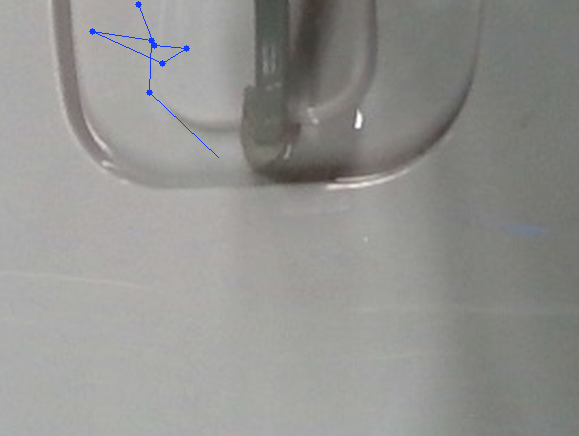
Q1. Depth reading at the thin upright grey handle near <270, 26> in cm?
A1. 16.3 cm

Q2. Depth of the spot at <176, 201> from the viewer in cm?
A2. 18.9 cm

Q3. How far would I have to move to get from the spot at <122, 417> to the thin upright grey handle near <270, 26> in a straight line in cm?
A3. 9.4 cm

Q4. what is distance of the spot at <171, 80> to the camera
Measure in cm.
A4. 18.8 cm

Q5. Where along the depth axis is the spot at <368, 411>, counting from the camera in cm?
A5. 17.8 cm

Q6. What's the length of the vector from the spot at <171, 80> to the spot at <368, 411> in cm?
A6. 8.4 cm

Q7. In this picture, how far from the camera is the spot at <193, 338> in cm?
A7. 18.7 cm

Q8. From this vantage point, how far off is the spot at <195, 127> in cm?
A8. 18.8 cm

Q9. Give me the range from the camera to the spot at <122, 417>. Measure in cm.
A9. 19.0 cm

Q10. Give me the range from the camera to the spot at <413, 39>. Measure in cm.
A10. 17.6 cm

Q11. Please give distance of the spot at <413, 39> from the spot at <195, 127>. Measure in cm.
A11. 5.2 cm

